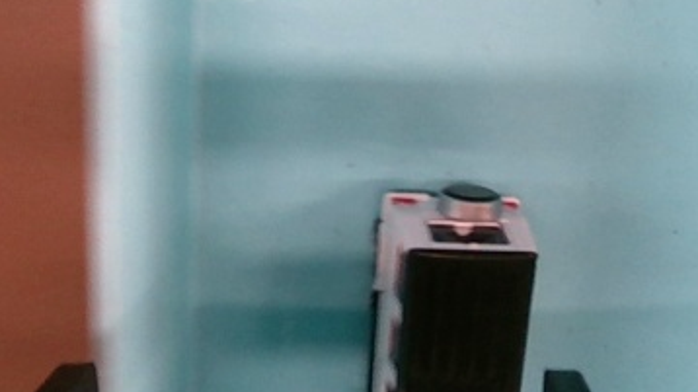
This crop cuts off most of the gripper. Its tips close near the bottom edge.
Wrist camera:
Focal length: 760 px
1. What's the left-right separation from the fingertips to the white jeep toy at <449, 375>?
A: 3.5 cm to the left
B: 3.5 cm to the right
B
2. Quick one: depth of the white jeep toy at <449, 375>?
A: 52.9 cm
B: 24.6 cm
C: 11.5 cm
D: 113.6 cm
B
